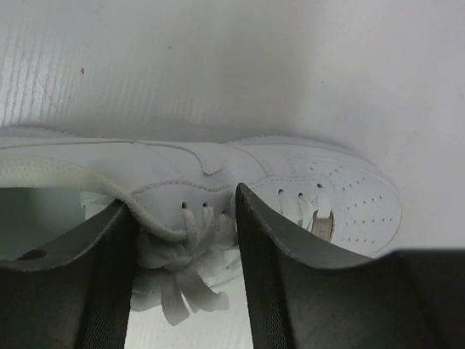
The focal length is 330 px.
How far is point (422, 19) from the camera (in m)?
0.243
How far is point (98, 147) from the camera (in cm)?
14.8
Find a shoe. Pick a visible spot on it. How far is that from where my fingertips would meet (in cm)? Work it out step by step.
Where the fingertips would meet: pixel (186, 192), depth ≈ 14.9 cm
Shoe: pixel (1, 195), depth ≈ 17.3 cm
Forward = object depth − fingertip depth = 17.3 − 14.9 = 2.4 cm
Right of the fingertips ≈ -9.8 cm
Down from the fingertips ≈ 0.5 cm
Distance = √(forward² + right² + down²) = √(2.4² + (-9.8)² + 0.5²) = 10.1 cm
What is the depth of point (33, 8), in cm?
19.3
